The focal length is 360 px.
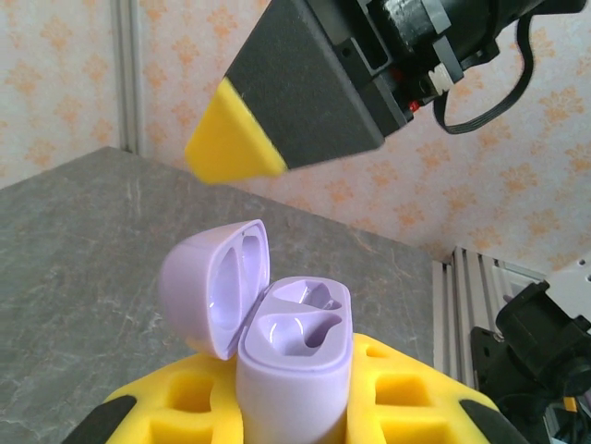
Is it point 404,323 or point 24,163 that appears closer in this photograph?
point 404,323

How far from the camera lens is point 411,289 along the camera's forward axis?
1.846ft

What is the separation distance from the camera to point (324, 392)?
2.20 inches

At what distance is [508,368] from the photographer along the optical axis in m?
0.39

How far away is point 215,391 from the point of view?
6.5cm

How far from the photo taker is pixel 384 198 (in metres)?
0.70

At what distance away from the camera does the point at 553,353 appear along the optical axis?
0.33 metres

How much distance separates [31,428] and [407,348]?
15.78 inches

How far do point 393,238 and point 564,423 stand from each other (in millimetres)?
387

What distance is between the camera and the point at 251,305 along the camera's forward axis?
0.08m

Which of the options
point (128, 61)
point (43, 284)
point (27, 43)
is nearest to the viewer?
point (43, 284)

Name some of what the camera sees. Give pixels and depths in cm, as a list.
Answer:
- open charging case [294, 370]: 5.5 cm

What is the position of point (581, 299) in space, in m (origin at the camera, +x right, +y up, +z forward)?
(0.260, -0.068, 0.322)

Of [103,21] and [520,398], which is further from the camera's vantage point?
[103,21]

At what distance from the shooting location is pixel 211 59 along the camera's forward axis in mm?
684

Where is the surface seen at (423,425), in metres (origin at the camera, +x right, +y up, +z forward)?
(0.021, -0.031, 0.056)

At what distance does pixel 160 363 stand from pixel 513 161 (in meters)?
0.60

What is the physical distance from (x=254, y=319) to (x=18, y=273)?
0.51 m
